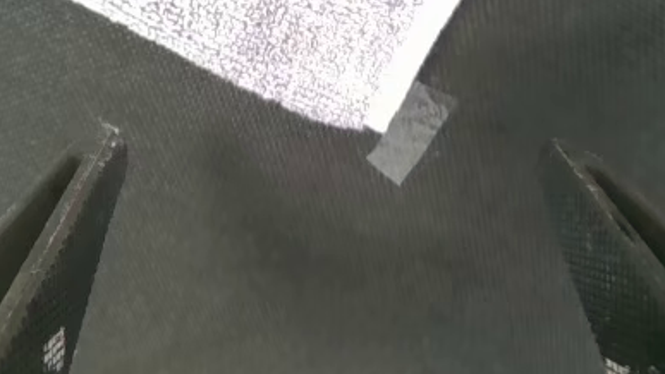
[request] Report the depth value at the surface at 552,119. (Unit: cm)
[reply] 16.3 centimeters.
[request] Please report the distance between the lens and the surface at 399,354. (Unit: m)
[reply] 0.209 meters.
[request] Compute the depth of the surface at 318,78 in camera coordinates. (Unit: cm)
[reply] 15.4 centimeters.
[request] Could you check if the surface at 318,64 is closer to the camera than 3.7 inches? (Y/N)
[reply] N.
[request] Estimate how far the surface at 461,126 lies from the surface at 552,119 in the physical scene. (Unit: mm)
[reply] 25 millimeters.
